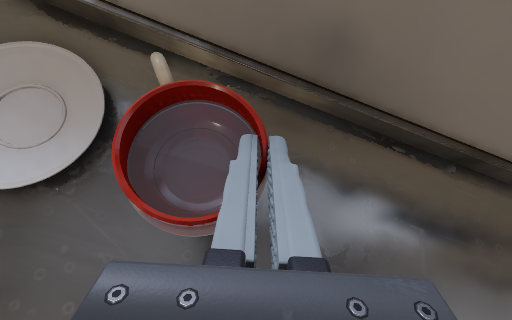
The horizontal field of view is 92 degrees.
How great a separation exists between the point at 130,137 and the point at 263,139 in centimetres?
8.8

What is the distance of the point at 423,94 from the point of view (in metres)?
0.241

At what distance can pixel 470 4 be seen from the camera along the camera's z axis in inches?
6.30

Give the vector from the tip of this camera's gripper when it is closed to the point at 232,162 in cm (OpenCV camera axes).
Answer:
(-1.6, 1.0, -4.0)

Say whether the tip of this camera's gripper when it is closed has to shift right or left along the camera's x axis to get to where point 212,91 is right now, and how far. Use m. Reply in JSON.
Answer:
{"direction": "left", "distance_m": 0.034}

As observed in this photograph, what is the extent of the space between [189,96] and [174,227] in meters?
0.091

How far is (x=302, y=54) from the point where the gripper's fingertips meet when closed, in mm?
129

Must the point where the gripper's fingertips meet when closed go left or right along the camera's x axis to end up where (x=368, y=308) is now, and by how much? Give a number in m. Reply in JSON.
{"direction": "right", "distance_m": 0.020}

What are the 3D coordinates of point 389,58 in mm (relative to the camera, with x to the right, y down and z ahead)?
(117, -89, 216)

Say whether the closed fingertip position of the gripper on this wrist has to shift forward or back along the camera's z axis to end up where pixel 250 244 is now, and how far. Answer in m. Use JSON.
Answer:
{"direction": "back", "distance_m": 0.086}

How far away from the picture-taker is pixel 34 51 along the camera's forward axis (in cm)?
24.9

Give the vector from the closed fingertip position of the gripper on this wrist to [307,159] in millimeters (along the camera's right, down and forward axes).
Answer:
(54, 9, 114)

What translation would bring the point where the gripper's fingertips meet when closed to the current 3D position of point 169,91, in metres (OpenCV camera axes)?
(-0.060, -0.035, -0.007)

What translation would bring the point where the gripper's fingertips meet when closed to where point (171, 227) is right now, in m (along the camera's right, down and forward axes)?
(-0.056, 0.050, -0.017)

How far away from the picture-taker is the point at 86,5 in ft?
0.871

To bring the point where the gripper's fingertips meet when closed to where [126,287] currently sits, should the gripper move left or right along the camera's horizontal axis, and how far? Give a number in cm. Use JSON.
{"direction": "left", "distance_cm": 3.3}

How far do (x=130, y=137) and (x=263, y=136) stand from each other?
88 mm

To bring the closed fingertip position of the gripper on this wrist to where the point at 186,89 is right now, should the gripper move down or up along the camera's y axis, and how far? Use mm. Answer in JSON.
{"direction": "up", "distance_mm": 38}

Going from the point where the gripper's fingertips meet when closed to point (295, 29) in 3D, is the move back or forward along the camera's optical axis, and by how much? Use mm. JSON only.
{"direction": "forward", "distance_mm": 53}

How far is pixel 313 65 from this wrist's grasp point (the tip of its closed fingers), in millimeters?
134
